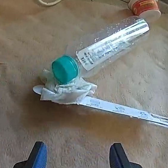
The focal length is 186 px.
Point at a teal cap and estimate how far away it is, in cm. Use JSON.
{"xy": [64, 68], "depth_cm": 21.5}
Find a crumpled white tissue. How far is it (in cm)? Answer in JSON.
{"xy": [66, 92], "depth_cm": 19.4}
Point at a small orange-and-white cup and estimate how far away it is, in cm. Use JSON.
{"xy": [144, 6], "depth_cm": 33.4}
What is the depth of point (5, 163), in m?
0.174
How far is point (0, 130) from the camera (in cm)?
19.3
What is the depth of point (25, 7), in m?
0.312
